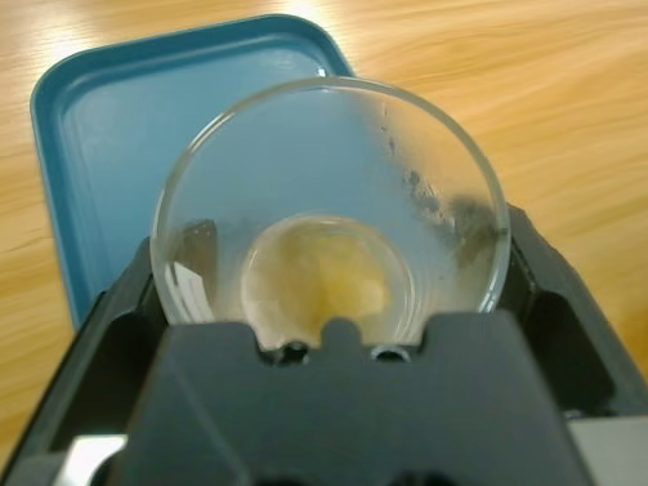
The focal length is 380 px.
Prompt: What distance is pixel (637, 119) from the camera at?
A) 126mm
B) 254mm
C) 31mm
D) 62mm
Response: B) 254mm

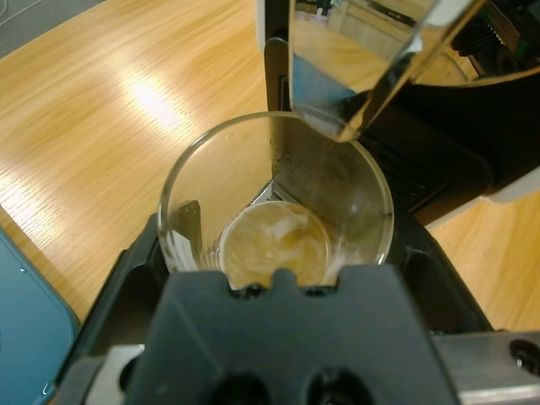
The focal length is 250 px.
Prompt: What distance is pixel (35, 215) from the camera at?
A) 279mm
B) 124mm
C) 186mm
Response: C) 186mm

